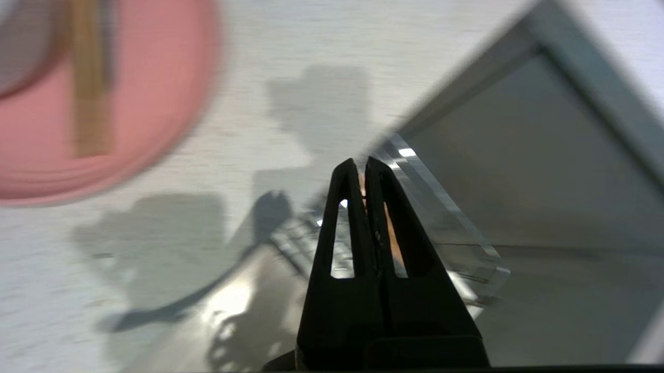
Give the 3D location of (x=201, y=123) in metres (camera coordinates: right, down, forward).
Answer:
(-0.092, -0.044, 0.245)

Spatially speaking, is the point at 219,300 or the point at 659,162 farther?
the point at 659,162

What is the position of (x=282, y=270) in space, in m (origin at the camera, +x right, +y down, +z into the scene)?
(-0.034, 0.057, 0.238)

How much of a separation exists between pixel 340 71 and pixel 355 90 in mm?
18

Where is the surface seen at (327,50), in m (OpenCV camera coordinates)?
(-0.003, -0.107, 0.275)

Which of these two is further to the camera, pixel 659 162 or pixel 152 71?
pixel 659 162

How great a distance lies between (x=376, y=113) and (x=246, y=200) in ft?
0.39

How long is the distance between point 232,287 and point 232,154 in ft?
0.29

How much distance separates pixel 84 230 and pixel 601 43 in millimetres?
468

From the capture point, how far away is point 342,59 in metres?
0.28

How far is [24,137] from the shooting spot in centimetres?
21.2

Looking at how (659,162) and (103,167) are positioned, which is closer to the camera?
(103,167)

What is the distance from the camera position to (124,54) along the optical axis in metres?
0.23

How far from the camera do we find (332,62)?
10.79 inches

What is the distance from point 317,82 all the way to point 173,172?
0.12m

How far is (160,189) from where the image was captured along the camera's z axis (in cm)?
23.4

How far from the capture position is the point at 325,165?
0.26 m

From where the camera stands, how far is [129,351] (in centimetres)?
21.4

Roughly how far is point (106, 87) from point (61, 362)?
6.67 inches

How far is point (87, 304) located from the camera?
0.702ft

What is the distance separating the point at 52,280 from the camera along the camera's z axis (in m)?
0.21
